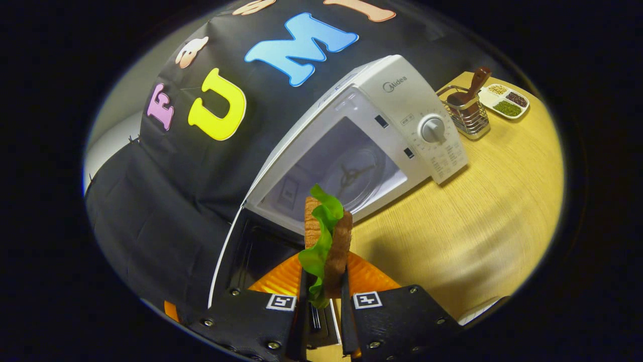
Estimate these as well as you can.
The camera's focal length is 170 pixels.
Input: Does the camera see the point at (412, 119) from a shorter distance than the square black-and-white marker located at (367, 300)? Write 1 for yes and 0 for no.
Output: 0
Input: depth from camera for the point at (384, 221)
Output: Around 29.5 cm
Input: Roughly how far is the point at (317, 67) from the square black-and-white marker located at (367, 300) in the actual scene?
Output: Around 61.3 cm
